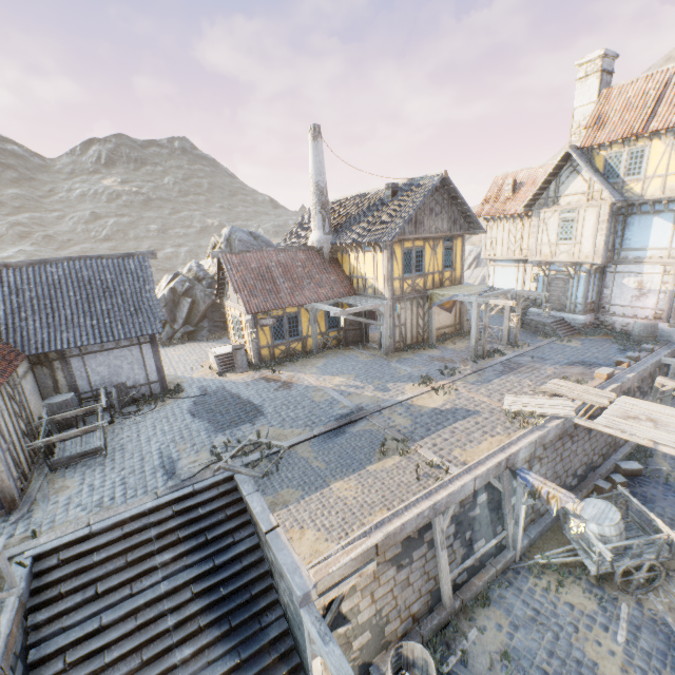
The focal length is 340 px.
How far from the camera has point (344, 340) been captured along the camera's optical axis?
776 inches

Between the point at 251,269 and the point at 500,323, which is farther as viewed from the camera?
the point at 500,323

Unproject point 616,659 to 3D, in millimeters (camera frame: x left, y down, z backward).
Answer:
(-6235, 7201, -7543)

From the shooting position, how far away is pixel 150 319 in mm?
13672

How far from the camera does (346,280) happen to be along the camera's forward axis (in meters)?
19.7

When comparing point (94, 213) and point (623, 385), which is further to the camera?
point (94, 213)

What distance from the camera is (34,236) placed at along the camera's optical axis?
5738 cm

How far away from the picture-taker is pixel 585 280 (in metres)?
18.9

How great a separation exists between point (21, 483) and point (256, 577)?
694 centimetres

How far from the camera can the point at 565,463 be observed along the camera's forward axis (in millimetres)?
11578

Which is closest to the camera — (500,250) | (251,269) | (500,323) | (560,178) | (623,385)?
(623,385)

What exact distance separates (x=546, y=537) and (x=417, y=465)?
5509 millimetres

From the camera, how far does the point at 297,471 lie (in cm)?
939

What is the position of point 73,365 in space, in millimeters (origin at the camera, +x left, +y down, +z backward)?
(10189, 1078, -13016)

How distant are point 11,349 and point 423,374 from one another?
15.2 m

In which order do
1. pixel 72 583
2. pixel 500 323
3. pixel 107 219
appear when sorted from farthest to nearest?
pixel 107 219 → pixel 500 323 → pixel 72 583

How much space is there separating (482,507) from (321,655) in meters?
5.51

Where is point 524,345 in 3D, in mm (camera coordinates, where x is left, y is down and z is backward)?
(-10036, 424, -18094)

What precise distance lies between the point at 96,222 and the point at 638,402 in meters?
85.3

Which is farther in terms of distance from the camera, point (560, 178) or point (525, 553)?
point (560, 178)

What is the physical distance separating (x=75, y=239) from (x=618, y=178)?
75.9 m

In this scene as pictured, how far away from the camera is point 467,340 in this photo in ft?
64.2

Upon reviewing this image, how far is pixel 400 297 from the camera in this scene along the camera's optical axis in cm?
1764
